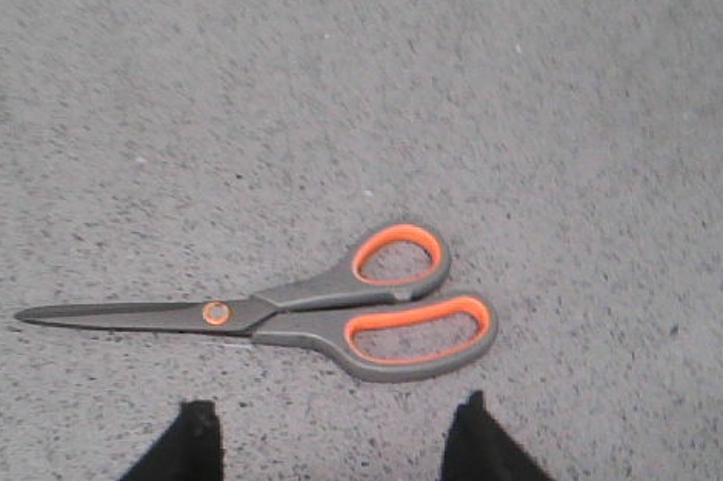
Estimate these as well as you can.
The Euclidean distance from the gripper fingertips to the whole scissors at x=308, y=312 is 21.0 centimeters.
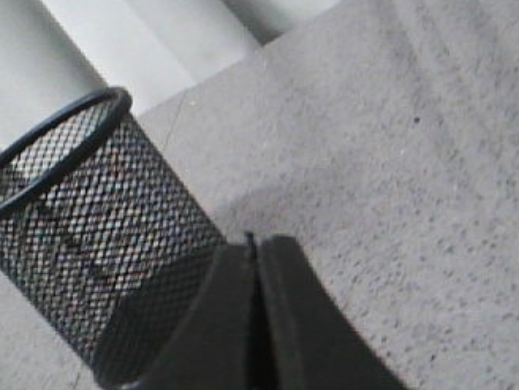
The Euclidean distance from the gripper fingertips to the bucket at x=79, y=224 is 18.1 centimeters.
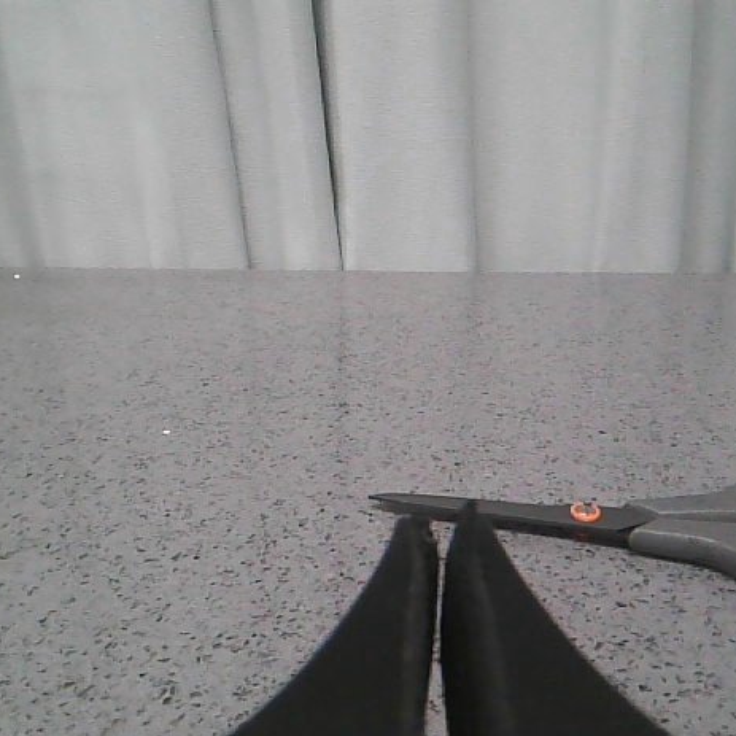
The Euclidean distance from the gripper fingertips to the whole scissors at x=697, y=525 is 18.7 centimeters.
